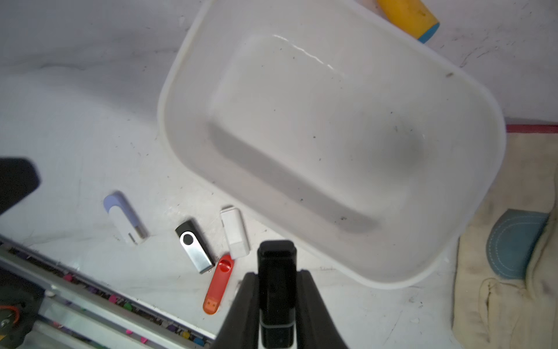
Would the white drive at (x=235, y=231) go between two walls 0.9 cm apart?
No.
Camera-to-glove range? Answer in centimetres. Reply in plain English.
The distance between the camera and the glove comes out to 20.4 cm.
How far apart are the table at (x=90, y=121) and the black drive at (x=276, y=254) in real space, point to point? Answer in centimetres. Reply in plain English.
As the crow flies, the table to the black drive at (x=276, y=254) is 25.5 cm.
camera to the table distance pls
Answer in centimetres. Reply in plain English.
The range from the camera to the table is 21.3 cm.
